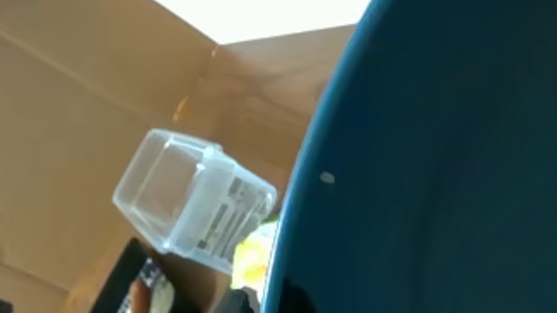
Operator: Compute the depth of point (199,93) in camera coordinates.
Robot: 113.1 centimeters
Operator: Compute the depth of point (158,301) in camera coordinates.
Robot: 76.9 centimeters
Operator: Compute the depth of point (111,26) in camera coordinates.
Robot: 108.5 centimeters
